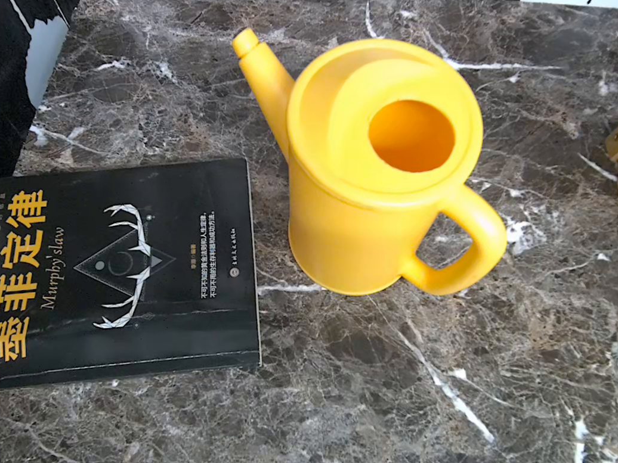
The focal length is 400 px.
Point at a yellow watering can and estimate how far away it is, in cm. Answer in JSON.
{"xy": [375, 122], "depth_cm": 19.8}
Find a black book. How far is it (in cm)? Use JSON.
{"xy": [101, 283], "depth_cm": 27.2}
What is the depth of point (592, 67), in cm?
35.9
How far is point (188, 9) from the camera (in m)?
0.39
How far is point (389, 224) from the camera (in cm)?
19.7
